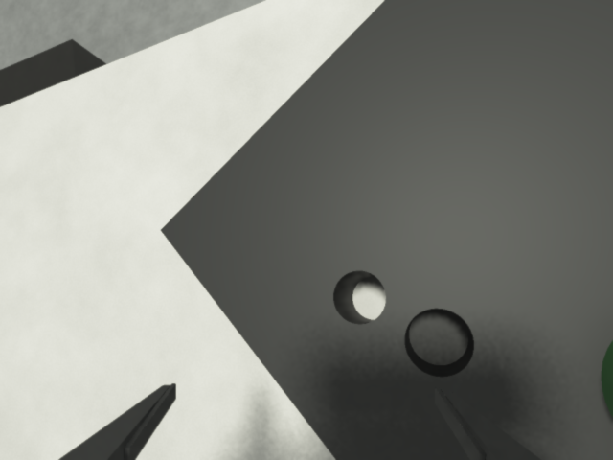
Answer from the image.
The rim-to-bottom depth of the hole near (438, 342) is 2.8 cm.
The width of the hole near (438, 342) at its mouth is 2.3 cm.
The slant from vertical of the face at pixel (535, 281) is 90°.
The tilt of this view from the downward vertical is 19°.
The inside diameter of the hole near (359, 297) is 2.0 cm.
